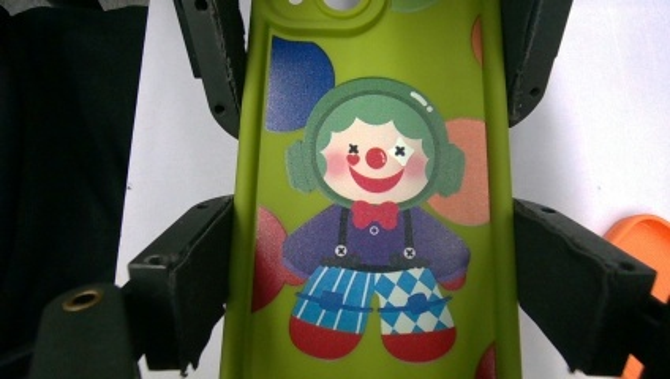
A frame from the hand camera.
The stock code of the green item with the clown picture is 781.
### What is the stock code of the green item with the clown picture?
781

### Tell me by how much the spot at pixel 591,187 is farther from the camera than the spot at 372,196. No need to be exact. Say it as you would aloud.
Eleven centimetres

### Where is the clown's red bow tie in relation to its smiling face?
The red bow tie is under the clown's smiling face.

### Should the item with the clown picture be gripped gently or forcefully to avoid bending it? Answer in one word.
Gently

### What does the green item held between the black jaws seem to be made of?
Soft plastic or silicone

